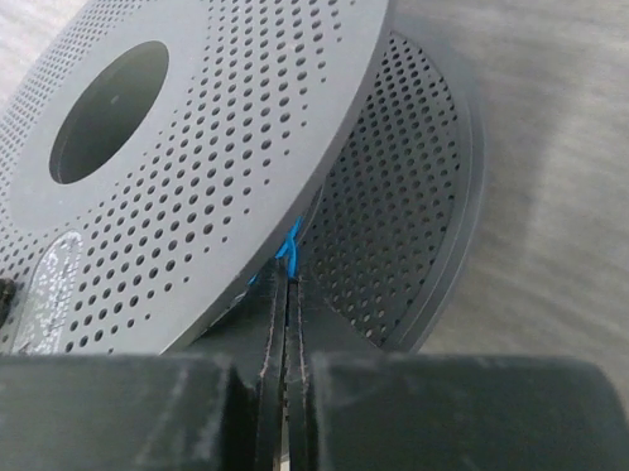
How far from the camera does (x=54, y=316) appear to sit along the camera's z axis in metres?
0.105

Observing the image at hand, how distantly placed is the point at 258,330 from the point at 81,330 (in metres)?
0.037

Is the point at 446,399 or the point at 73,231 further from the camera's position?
the point at 73,231

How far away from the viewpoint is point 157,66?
151mm

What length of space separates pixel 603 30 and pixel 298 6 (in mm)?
110

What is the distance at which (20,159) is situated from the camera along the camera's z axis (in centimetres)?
16.1

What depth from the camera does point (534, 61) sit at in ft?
0.561

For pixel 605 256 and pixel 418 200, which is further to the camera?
pixel 418 200

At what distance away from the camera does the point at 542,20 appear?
171mm

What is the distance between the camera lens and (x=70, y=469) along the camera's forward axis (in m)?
0.030

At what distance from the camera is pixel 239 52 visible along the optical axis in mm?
116

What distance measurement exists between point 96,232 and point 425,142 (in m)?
0.119

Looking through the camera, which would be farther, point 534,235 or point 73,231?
point 534,235

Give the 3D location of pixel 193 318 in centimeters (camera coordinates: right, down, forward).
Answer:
(-2.1, 1.4, 8.4)

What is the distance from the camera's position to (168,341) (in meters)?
0.085

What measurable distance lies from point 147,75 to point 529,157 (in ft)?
0.427

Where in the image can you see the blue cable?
(289, 244)

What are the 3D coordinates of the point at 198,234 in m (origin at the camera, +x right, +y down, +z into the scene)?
(-0.022, 0.000, 0.094)
